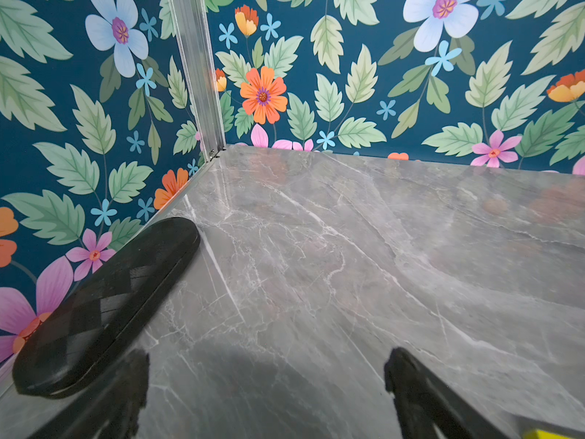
The picture puts the black oval case at x=104, y=303 at a depth of 17 cm.
The actual distance between the black oval case at x=104, y=303 and pixel x=158, y=96 is close to 29 cm.
The camera sees pixel x=226, y=331 at a depth of 20 cm.
Pixel x=493, y=300 is at a depth of 22 cm.
The direct distance between pixel x=493, y=300 and pixel x=226, y=331 works out to 23 cm.
The direct distance between pixel x=222, y=107 and pixel x=454, y=126 works out to 39 cm.
Relative to the camera, pixel x=158, y=96 sits at a depth of 34 cm.
Comparing pixel x=491, y=269 with pixel x=454, y=126, the object at greater depth is pixel x=454, y=126.
